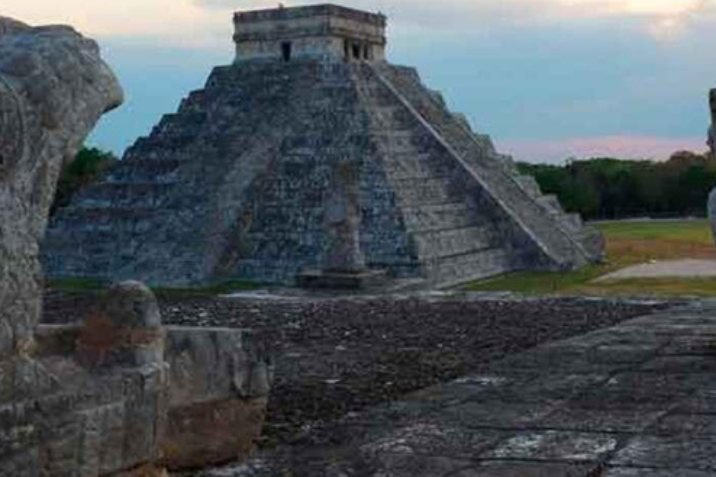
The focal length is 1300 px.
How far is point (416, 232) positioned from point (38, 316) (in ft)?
55.7

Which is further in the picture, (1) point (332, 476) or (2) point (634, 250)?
(2) point (634, 250)

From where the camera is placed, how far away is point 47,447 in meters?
4.92

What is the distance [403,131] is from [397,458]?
66.7 ft

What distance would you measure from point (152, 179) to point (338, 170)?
27.1 feet

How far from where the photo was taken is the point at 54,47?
17.1 ft

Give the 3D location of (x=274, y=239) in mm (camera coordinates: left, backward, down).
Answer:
(1483, -23100, 26)

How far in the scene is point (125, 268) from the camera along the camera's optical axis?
2356 cm

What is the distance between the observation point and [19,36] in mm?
5248

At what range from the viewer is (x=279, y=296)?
17.3m

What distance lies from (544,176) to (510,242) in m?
22.2

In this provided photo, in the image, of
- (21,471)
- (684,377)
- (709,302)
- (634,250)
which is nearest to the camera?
(21,471)

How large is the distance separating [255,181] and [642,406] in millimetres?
17779

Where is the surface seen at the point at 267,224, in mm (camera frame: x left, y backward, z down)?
(1650, -23654, -263)

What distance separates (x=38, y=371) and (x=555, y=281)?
1688cm

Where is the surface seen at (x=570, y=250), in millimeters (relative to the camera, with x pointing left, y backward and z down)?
(-4028, -24627, 221)

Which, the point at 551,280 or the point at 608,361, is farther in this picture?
the point at 551,280

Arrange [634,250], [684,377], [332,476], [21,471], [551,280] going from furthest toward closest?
[634,250] → [551,280] → [684,377] → [332,476] → [21,471]

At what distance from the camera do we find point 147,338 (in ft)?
18.7

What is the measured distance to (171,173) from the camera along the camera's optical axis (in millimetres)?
26508

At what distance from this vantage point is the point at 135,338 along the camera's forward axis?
5675 mm

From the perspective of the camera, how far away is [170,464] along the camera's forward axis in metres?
6.00

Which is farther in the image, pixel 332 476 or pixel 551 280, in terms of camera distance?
pixel 551 280
